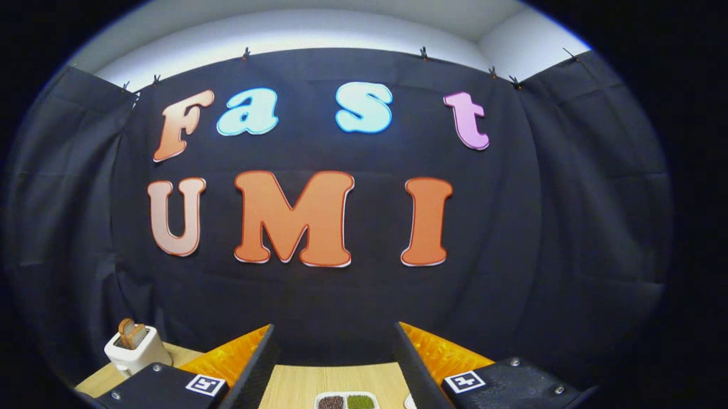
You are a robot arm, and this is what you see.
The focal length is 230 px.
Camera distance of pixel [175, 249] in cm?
60.5
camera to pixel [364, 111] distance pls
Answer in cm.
69.5
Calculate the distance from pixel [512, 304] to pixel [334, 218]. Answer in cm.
80.2
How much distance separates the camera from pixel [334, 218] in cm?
66.2
